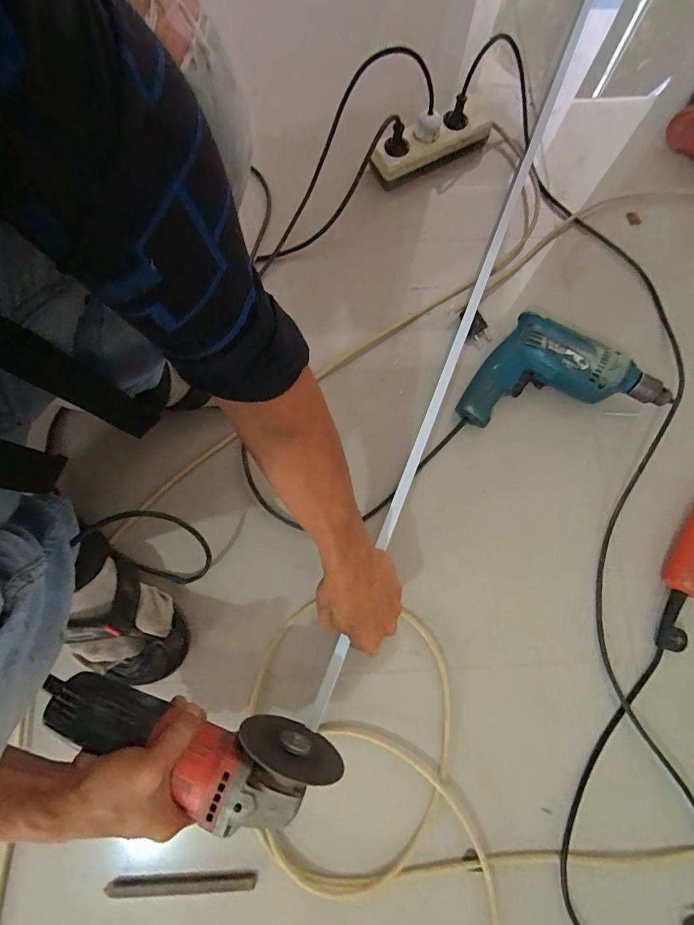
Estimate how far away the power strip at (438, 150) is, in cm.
61.0
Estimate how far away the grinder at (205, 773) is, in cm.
38.0
